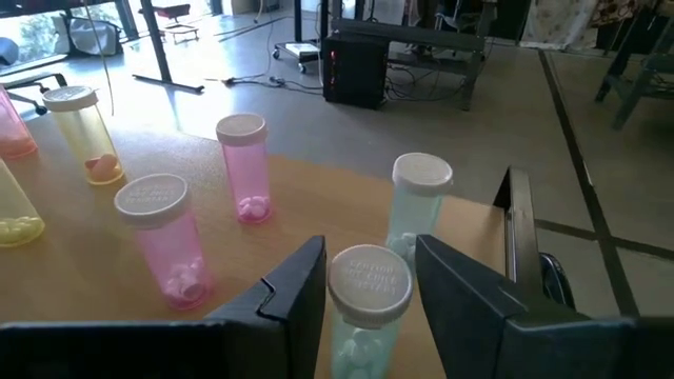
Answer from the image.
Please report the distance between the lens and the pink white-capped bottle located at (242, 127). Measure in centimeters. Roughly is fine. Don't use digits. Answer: Eighteen centimetres
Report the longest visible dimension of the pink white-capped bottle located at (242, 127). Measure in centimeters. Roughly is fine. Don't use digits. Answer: Six centimetres
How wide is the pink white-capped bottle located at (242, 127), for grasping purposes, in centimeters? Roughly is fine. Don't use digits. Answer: Two centimetres
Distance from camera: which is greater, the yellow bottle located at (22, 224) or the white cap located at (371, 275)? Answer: The yellow bottle
